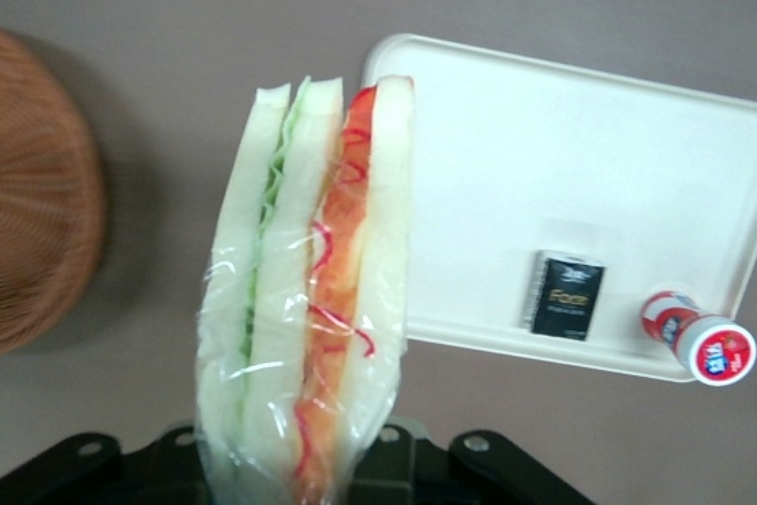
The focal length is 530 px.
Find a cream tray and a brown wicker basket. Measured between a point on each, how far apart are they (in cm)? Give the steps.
Cream tray: pixel (502, 157), depth ≈ 46.7 cm
Brown wicker basket: pixel (6, 183), depth ≈ 46.6 cm
Difference across the image ≈ 44.0 cm
Depth difference = 46.7 - 46.6 = 0.1 cm
Straight-line distance = sqrt(difference across the image^2 + depth difference^2) = sqrt(44.0^2 + 0.1^2) = 44.0 cm
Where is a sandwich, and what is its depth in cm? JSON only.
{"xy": [311, 321], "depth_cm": 10.6}
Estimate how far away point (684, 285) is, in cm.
49.0
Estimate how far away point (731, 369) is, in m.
0.420
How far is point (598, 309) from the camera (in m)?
0.495
